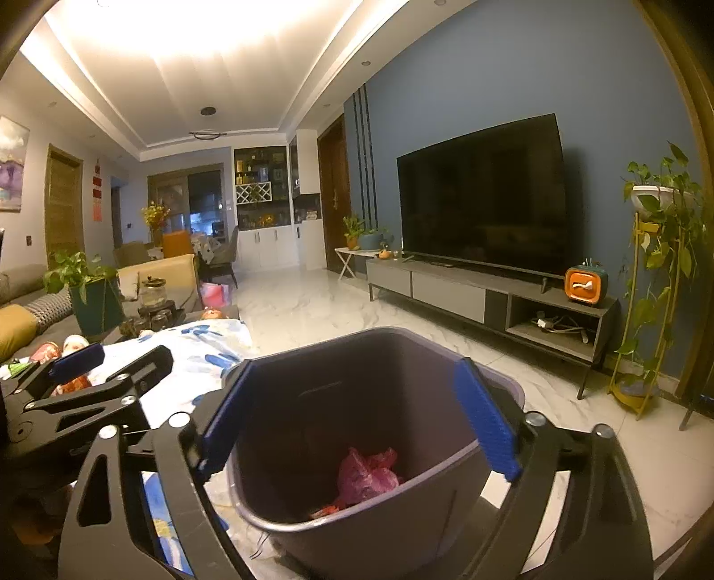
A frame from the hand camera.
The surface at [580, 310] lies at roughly 82.5 centimeters from the camera.
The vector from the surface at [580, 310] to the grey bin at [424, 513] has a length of 107.9 centimeters.
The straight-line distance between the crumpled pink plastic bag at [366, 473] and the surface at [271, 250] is 502.1 centimeters.
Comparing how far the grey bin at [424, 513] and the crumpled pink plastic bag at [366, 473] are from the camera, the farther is the crumpled pink plastic bag.
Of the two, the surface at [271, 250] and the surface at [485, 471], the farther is the surface at [271, 250].
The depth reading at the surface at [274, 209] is 487.2 centimeters.
